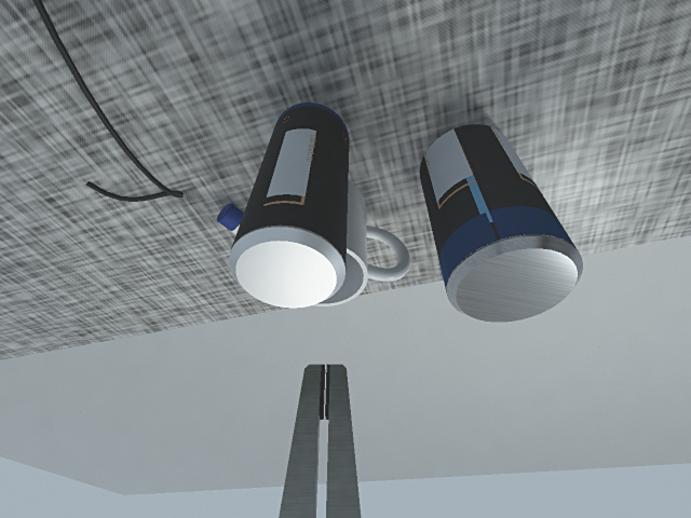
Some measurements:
From the hand's current position, the can @ (x=297, y=212) is to the left.
From the hand's current position, the can @ (x=495, y=229) is to the right.
From the hand's current position, pixel (x=50, y=86) is to the left.
From the hand's current position, pixel (x=84, y=125) is to the left.
Projected onto the approach axis, the distance from the fingertips to the can @ (x=495, y=229) comes to seven centimetres.
Pixel (x=320, y=4) sits nineteen centimetres from the gripper's fingertips.
Pixel (x=84, y=125) is at a depth of twenty-five centimetres.
The forward offset of the can @ (x=297, y=212) from the gripper's fingertips along the gripper's pointing direction is six centimetres.
